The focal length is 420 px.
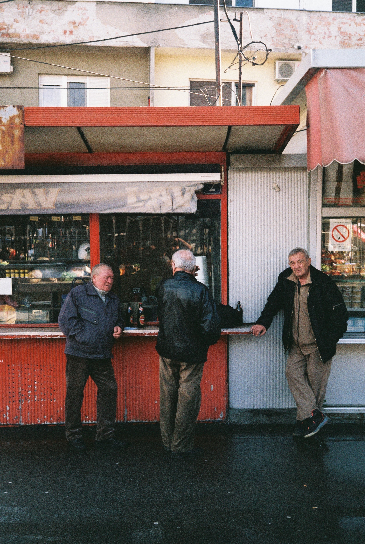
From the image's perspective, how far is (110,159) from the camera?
4879 millimetres

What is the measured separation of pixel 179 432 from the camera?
13.0 ft

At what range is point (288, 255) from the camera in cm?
460

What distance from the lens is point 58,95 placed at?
33.1ft

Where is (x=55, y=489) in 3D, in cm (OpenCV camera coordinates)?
(-103, 176, 345)

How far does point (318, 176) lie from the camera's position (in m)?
4.86

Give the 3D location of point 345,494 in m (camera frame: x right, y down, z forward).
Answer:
(1.28, 1.76, 3.35)

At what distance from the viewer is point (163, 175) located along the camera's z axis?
4742 mm

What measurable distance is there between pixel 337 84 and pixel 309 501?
11.7 ft

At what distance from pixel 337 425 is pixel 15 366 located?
3686 mm

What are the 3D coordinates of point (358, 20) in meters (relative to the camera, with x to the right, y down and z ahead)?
(4.18, -5.98, 10.09)

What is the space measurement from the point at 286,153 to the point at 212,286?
5.69 ft

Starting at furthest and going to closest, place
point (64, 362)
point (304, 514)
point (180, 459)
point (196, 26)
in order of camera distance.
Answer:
1. point (196, 26)
2. point (64, 362)
3. point (180, 459)
4. point (304, 514)

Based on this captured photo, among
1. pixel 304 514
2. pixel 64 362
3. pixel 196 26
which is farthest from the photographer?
pixel 196 26

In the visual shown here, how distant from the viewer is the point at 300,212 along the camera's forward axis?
4875mm

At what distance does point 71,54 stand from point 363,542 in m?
10.5

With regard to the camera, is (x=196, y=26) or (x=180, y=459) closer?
(x=180, y=459)

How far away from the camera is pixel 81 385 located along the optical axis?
4.17m

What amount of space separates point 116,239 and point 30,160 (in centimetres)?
132

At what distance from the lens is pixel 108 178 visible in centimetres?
471

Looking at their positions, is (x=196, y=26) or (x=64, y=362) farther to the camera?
(x=196, y=26)

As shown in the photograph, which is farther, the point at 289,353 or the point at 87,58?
the point at 87,58

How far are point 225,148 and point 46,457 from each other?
12.2ft
